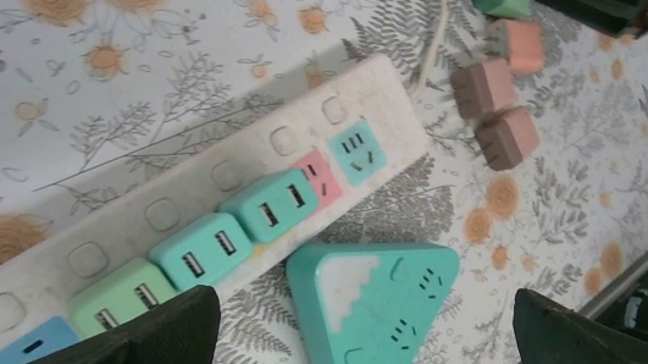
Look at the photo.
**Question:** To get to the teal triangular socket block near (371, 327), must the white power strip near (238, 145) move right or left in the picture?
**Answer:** right

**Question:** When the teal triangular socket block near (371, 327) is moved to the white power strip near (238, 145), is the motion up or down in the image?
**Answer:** up

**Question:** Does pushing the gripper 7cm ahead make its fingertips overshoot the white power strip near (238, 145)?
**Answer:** no

